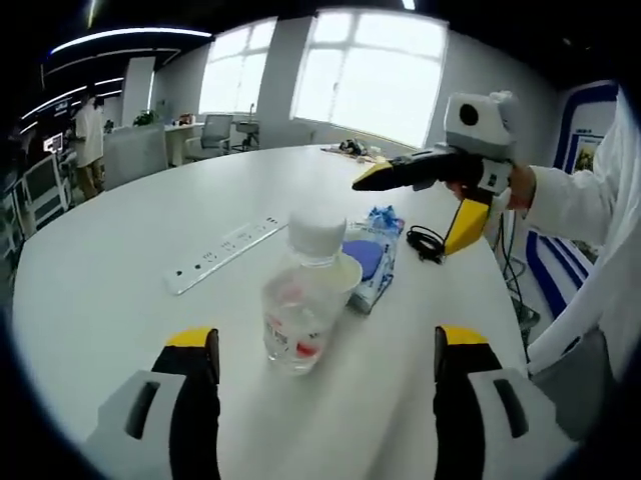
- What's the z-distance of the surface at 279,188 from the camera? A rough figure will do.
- 62 centimeters.
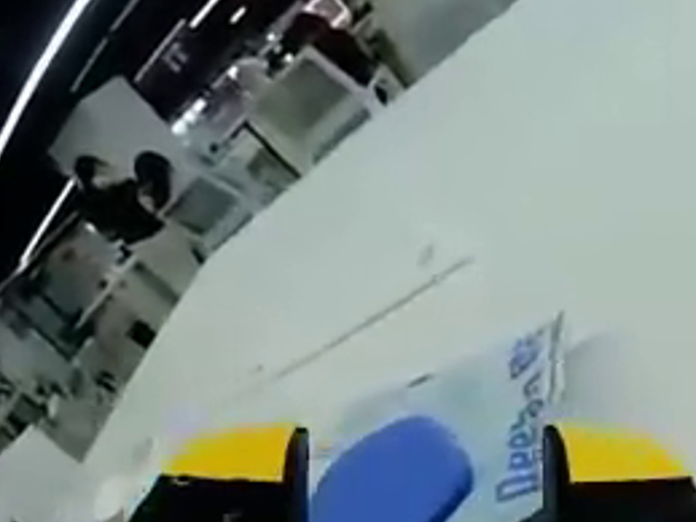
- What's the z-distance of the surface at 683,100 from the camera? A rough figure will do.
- 29 centimeters.
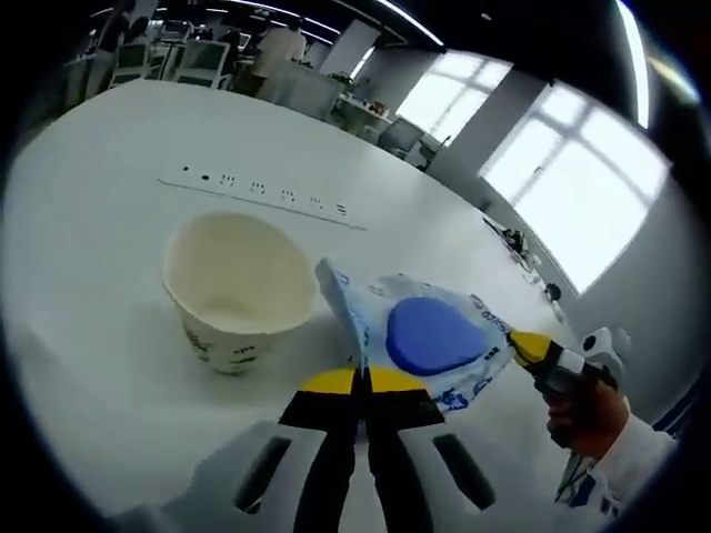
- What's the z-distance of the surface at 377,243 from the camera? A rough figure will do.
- 33 centimeters.
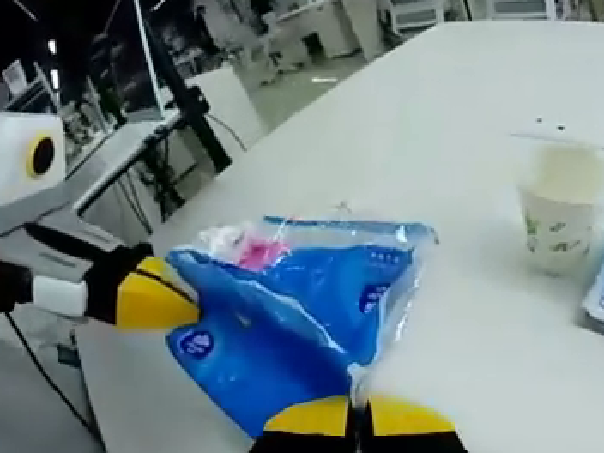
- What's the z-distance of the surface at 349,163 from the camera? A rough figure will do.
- 48 centimeters.
